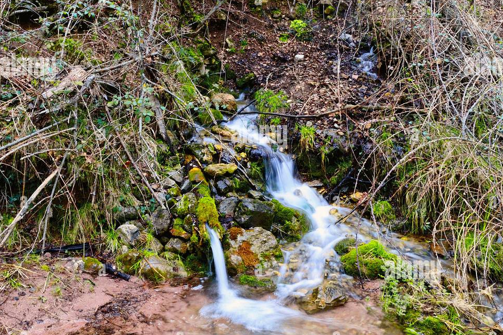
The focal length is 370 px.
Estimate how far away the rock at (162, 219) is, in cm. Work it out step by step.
Endpoints: (159, 206), (159, 235)
Real span ≈ 30.3 cm
Apparent span = 235 - 206 = 29 px
Distance from the camera = focal length * real span / apparent span = 370 * 30.3 / 29 = 386.6 cm
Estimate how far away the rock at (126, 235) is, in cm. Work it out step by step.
Endpoints: (119, 226), (136, 240)
Real span ≈ 22.4 cm
Apparent span = sqrt((136 - 119)^2 + (240 - 226)^2) = 22 px
Distance from the camera = focal length * real span / apparent span = 370 * 22.4 / 22 = 376.7 cm
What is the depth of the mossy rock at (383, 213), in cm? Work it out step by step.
Endpoints: (384, 200), (384, 223)
Real span ≈ 28.4 cm
Apparent span = 223 - 200 = 23 px
Distance from the camera = focal length * real span / apparent span = 370 * 28.4 / 23 = 456.9 cm
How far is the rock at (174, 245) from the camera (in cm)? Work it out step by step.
Endpoints: (166, 242), (188, 249)
Real span ≈ 23.3 cm
Apparent span = sqrt((188 - 166)^2 + (249 - 242)^2) = 23 px
Distance from the camera = focal length * real span / apparent span = 370 * 23.3 / 23 = 374.8 cm
